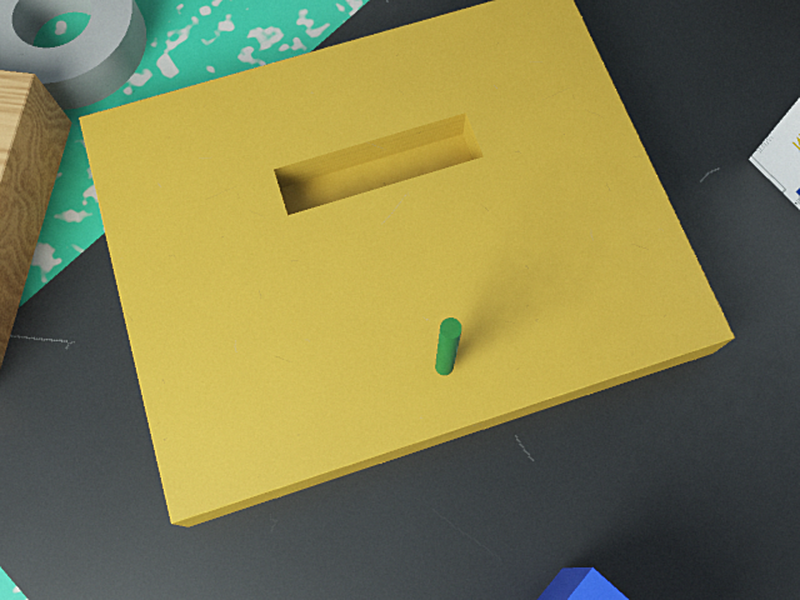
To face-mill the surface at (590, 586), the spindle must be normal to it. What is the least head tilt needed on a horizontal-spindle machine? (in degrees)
Roughly 90 degrees.

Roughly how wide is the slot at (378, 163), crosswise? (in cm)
Roughly 2.0 centimetres.

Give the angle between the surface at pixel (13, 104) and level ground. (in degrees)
Roughly 0 degrees.

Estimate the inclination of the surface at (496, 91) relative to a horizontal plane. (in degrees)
Roughly 0 degrees.

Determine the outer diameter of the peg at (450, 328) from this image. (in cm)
Roughly 0.6 centimetres.

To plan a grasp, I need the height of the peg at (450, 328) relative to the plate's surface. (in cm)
Roughly 4.6 centimetres.

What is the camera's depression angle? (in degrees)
Roughly 72 degrees.

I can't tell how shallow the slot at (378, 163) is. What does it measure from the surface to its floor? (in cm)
Roughly 1.6 centimetres.

